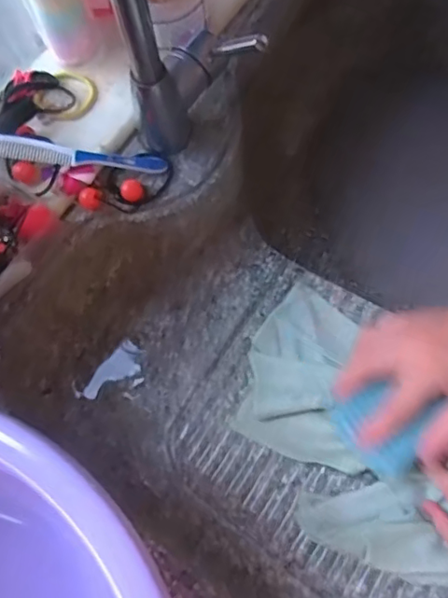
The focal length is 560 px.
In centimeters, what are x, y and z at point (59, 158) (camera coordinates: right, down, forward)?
(-15.1, -13.0, 50.5)

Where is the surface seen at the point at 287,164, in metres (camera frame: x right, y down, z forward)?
(0.084, -0.180, 0.732)

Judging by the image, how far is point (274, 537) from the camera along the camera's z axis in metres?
0.51

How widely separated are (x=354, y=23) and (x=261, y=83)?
0.16m

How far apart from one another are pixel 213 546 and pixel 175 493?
5.7cm

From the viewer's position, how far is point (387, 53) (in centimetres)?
76.0

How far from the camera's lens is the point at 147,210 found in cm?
52.2

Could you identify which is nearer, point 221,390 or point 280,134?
point 221,390

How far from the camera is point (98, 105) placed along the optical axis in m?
0.53

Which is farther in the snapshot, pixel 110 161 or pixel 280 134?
pixel 280 134

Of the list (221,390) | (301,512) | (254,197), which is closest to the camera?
(301,512)

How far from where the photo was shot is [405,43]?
75.8 cm

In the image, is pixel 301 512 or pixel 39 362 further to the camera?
pixel 39 362

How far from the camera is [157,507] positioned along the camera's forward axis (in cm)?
52.9

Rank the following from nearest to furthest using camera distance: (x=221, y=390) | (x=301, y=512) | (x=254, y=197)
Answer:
1. (x=301, y=512)
2. (x=221, y=390)
3. (x=254, y=197)

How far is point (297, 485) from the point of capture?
513 millimetres

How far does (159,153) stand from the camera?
0.52m

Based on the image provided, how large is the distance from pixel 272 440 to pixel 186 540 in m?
0.11

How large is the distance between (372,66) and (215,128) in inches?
14.03

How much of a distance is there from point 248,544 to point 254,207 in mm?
380

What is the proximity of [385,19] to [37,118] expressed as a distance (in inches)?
19.93

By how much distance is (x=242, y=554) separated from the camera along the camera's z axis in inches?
19.76

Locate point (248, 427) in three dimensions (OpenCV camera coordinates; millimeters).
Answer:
(23, 120, 537)
